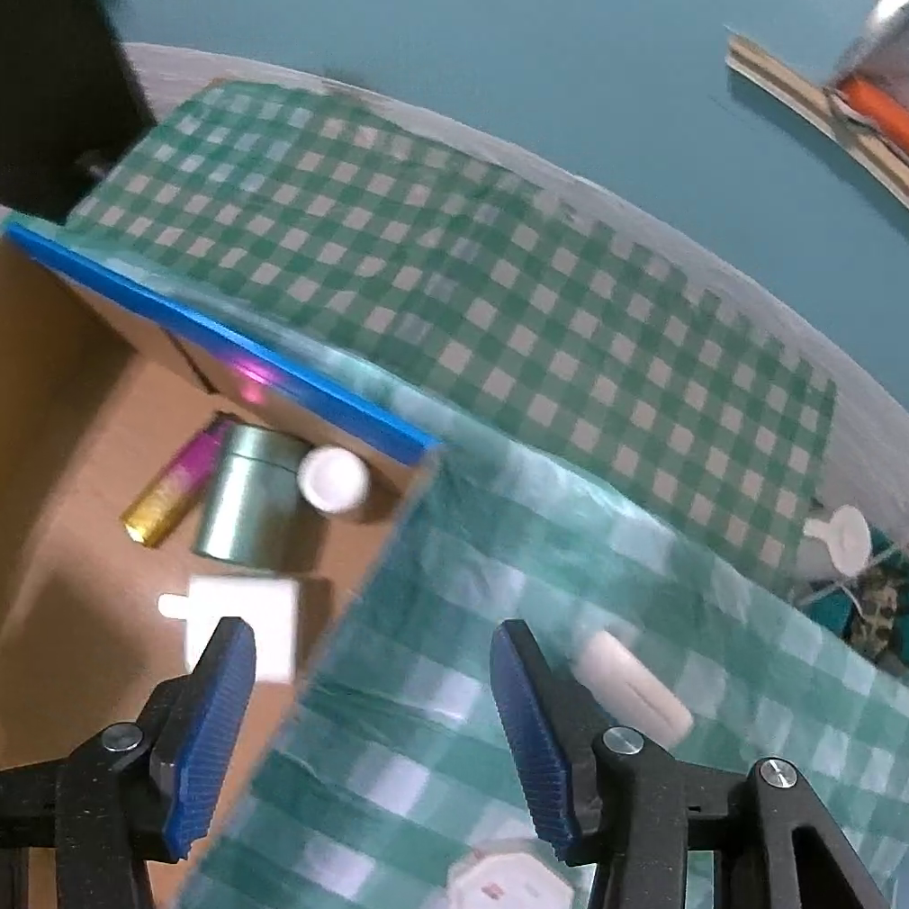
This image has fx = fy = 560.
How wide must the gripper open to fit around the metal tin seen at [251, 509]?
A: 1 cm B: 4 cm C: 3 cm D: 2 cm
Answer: B
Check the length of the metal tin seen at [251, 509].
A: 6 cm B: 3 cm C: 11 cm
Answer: A
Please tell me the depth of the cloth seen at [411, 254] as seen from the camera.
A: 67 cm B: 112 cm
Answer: A
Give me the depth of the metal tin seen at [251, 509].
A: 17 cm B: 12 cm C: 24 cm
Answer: C
